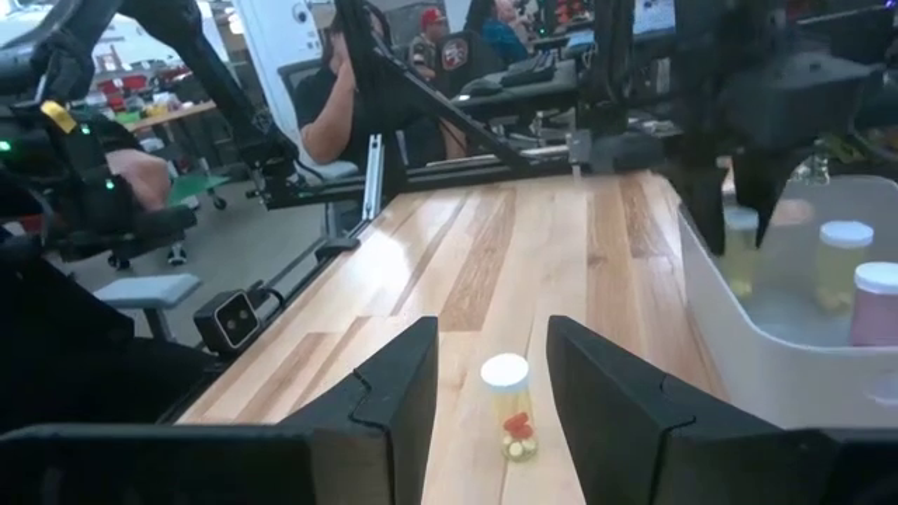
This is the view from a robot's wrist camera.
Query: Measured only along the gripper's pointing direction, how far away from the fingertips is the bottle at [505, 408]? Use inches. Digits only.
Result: 4.5
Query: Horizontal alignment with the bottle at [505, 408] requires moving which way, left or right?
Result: right
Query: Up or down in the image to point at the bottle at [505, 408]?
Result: down
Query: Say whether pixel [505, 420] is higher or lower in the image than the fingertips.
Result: lower
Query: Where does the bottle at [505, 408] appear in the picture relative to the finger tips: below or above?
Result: below
